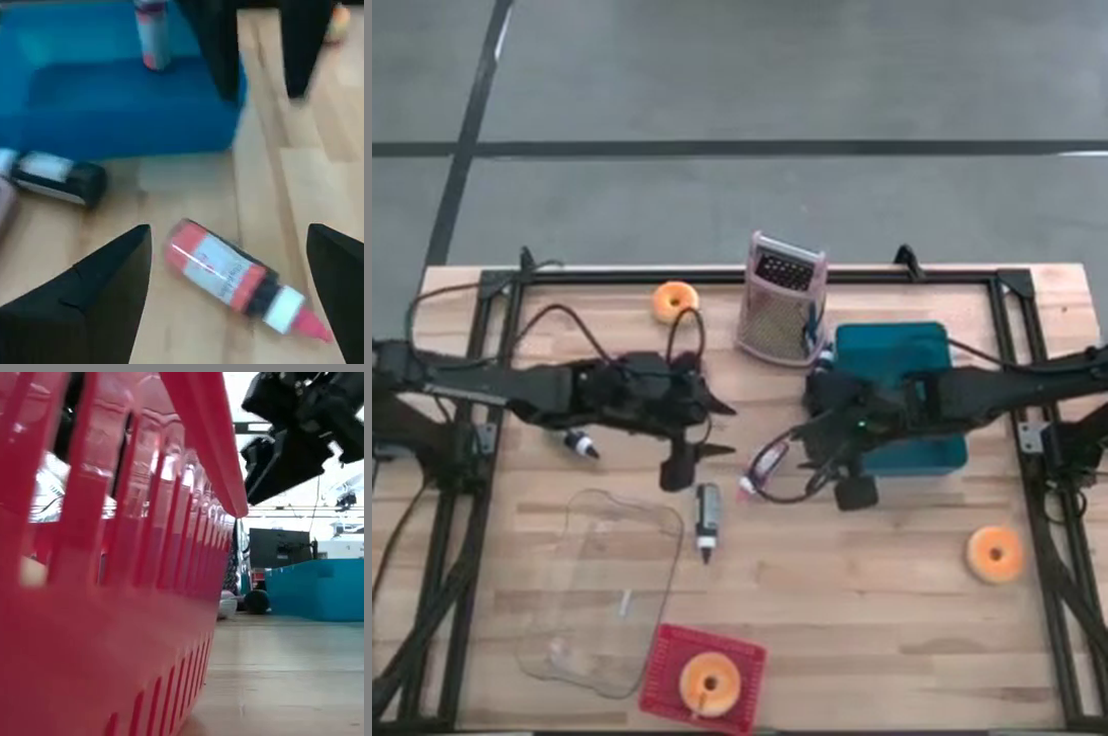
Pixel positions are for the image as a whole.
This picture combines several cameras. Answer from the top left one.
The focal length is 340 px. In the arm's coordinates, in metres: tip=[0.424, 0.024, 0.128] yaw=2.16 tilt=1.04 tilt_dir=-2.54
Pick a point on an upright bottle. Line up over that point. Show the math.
Upright bottle: pixel (153, 31)
Going straight down, the gripper lands at: (226, 347)
Offset right in the image: about -0.065 m
Offset up in the image: about 0.304 m
Image right, in the arm's axes = (cos(yaw), sin(yaw)) = (cos(2.16), sin(2.16)) = (-0.556, 0.831)
Image up, in the arm's axes = (-sin(yaw), cos(yaw)) = (-0.831, -0.556)
Move = offset right * image right + offset up * image up = -0.065 * (-0.556, 0.831) + 0.304 * (-0.831, -0.556) = (-0.216, -0.223) m
Target = tip + move = (0.424, 0.024) + (-0.216, -0.223) = (0.208, -0.199) m
Distance to move = sqrt((-0.216)^2 + (-0.223)^2) = 0.310 m
Lined up before moving (within 0.02 m)? 0.310 >= 0.02, so no
